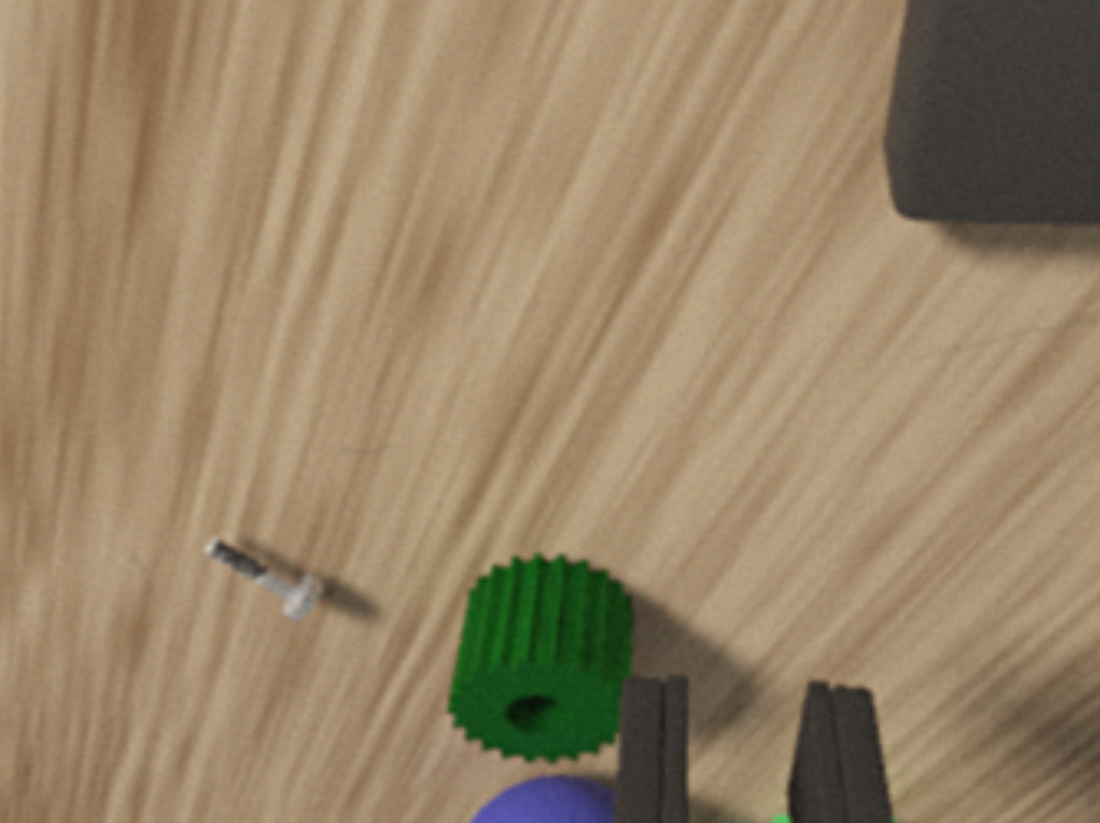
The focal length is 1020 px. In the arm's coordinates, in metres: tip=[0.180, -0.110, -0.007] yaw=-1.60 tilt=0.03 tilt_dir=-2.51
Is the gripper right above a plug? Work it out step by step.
Plug: pixel (1052, 4)
Where the gripper would land: (722, 451)
Gap right in the image ≈ 0.026 m
Gap up in the image ≈ 0.066 m
Image right, in the arm's axes = (cos(yaw), sin(yaw)) = (cos(-1.60), sin(-1.60)) = (-0.029, -1.000)
Image up, in the arm's axes = (-sin(yaw), cos(yaw)) = (1.000, -0.029)
Move = gap right · image right + gap up · image up = 0.026 · (-0.029, -1.000) + 0.066 · (1.000, -0.029) = (0.065, -0.028) m
Goal = tip + move = (0.180, -0.110) + (0.065, -0.028) = (0.245, -0.138) m
Length of the move = √(0.065² + (-0.028)²) = 0.071 m
Lined up (within 0.02 m)? 0.071 ≥ 0.02, so no
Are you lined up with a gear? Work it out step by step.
Gear: pixel (541, 650)
Where the gripper would land: (722, 451)
Gap right in the image ≈ -0.024 m
Gap up in the image ≈ -0.023 m
Image right, in the arm's axes = (cos(yaw), sin(yaw)) = (cos(-1.60), sin(-1.60)) = (-0.029, -1.000)
Image up, in the arm's axes = (-sin(yaw), cos(yaw)) = (1.000, -0.029)
Move = gap right · image right + gap up · image up = -0.024 · (-0.029, -1.000) + (-0.023) · (1.000, -0.029) = (-0.022, 0.025) m
Goal = tip + move = (0.180, -0.110) + (-0.022, 0.025) = (0.158, -0.085) m
Length of the move = √((-0.022)² + 0.025²) = 0.033 m
Lined up (within 0.02 m)? 0.033 ≥ 0.02, so no
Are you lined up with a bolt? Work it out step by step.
Bolt: pixel (271, 577)
Where the gripper would land: (722, 451)
Gap right in the image ≈ -0.065 m
Gap up in the image ≈ -0.024 m
Image right, in the arm's axes = (cos(yaw), sin(yaw)) = (cos(-1.60), sin(-1.60)) = (-0.029, -1.000)
Image up, in the arm's axes = (-sin(yaw), cos(yaw)) = (1.000, -0.029)
Move = gap right · image right + gap up · image up = -0.065 · (-0.029, -1.000) + (-0.024) · (1.000, -0.029) = (-0.022, 0.066) m
Goal = tip + move = (0.180, -0.110) + (-0.022, 0.066) = (0.158, -0.044) m
Length of the move = √((-0.022)² + 0.066²) = 0.070 m
Lined up (within 0.02 m)? 0.070 ≥ 0.02, so no
